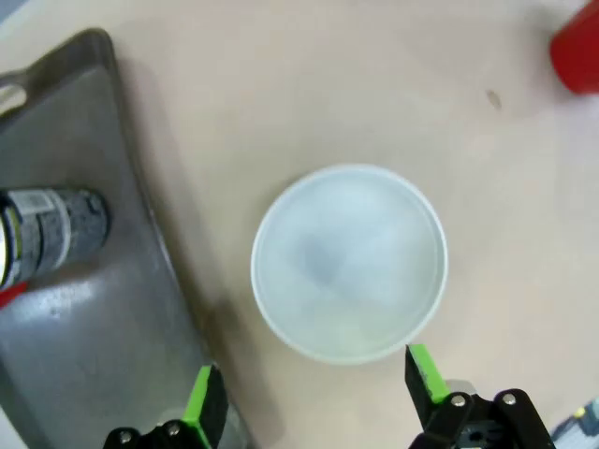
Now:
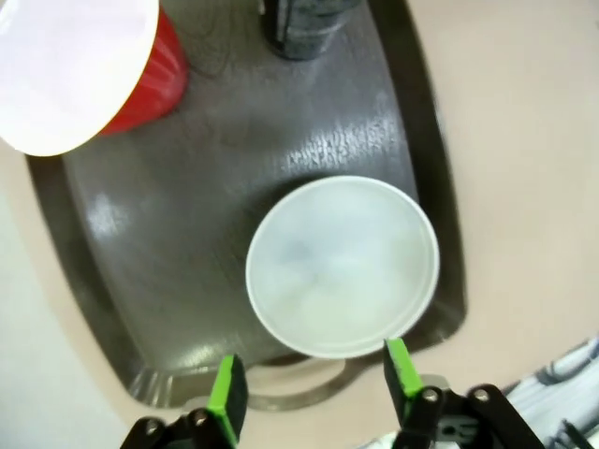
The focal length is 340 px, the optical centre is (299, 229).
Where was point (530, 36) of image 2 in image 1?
[351, 163]
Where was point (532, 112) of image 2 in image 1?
[349, 265]
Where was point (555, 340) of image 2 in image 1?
out of view
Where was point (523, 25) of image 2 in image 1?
[340, 151]
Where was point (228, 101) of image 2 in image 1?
[54, 286]
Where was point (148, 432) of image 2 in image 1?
on the gripper
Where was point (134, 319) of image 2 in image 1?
[43, 420]
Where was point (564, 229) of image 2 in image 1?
hidden
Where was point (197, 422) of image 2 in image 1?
on the gripper
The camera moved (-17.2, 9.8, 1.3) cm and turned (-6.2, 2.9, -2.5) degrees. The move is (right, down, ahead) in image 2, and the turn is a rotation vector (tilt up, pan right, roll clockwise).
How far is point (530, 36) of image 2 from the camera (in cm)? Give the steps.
In image 1: (351, 163)
Lens distortion: too large to triangulate
Depth by eye ≈ 20.7 cm
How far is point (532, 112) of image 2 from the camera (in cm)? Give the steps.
In image 1: (349, 265)
Lens distortion: too large to triangulate
Depth by eye ≈ 22.4 cm
